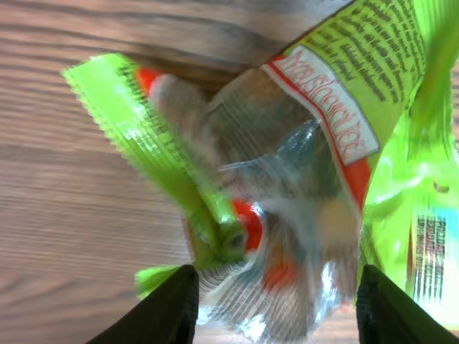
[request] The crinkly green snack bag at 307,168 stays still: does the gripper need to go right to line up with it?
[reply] Yes.
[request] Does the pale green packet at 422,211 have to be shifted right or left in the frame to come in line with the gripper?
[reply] Left.
